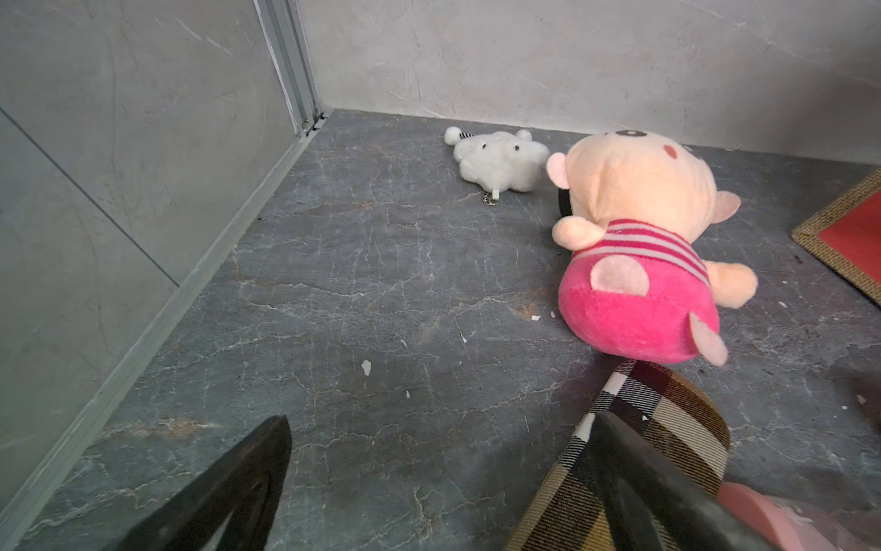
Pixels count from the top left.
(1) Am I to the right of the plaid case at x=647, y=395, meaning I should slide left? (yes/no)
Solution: no
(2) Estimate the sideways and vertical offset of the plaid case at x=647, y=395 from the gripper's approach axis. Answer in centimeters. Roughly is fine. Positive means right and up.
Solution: (12, -5)
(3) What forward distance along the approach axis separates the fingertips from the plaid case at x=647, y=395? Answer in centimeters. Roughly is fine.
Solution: 6
